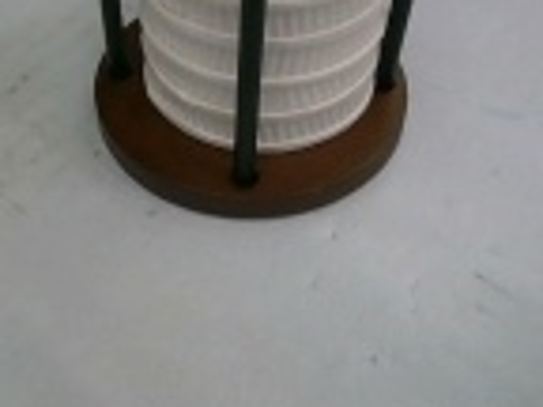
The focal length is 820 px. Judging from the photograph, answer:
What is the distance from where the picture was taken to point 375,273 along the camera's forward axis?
24.6 cm

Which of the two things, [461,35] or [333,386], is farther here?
[461,35]

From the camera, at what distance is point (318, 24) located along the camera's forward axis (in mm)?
224

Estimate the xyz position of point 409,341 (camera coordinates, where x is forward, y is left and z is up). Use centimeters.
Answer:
(23.3, -3.7, -3.7)

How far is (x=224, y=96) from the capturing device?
241mm

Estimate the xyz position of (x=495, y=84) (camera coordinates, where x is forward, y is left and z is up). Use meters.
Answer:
(0.302, -0.080, 0.043)

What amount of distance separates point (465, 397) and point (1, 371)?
0.401ft

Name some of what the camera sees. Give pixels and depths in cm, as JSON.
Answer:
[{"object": "holder", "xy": [246, 145], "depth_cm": 23.6}]

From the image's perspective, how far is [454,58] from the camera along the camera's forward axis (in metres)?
0.310

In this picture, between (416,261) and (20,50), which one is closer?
(416,261)

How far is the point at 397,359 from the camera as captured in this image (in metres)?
0.229

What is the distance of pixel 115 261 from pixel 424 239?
9.3 cm

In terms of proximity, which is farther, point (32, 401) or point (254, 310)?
point (254, 310)

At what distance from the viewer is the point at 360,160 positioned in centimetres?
26.1

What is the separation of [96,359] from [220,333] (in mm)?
35

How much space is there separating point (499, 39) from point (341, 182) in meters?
0.107

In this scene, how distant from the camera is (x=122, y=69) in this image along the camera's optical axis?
10.79 inches

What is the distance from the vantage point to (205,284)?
9.47 inches
